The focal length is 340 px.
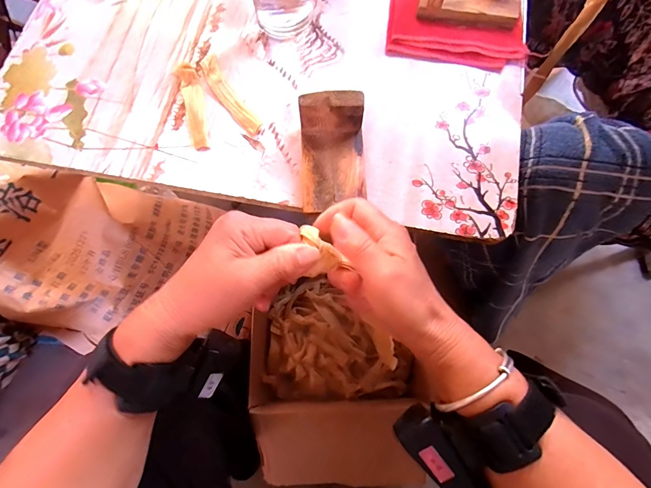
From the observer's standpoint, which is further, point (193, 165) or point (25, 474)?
point (193, 165)

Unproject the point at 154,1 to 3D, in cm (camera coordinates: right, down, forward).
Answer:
(-21.5, -30.6, 42.8)

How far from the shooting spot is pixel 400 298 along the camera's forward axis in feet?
0.728

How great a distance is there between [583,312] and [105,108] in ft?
3.008

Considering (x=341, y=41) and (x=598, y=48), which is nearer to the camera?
(x=341, y=41)

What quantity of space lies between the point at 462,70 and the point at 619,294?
0.685 metres

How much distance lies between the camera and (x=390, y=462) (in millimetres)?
561

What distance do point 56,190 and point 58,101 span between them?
0.535ft

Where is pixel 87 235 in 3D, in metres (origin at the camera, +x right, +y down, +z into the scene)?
(-0.358, -0.013, 0.512)

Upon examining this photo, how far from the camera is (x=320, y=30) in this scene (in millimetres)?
410

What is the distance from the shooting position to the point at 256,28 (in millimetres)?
412

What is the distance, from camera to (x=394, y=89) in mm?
386

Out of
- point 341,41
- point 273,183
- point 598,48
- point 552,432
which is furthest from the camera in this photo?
point 598,48

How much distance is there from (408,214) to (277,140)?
0.161 meters

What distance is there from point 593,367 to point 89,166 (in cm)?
94.1

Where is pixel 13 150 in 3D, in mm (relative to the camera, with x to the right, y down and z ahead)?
(-340, -102, 371)

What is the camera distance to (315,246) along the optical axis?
244mm

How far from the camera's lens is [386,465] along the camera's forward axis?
56.1 centimetres

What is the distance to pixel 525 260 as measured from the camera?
0.456 metres

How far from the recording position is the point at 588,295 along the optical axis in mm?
740

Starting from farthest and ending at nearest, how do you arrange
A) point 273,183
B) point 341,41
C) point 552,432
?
point 341,41 > point 273,183 > point 552,432

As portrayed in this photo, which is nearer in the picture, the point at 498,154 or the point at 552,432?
the point at 552,432

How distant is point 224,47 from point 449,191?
0.311m
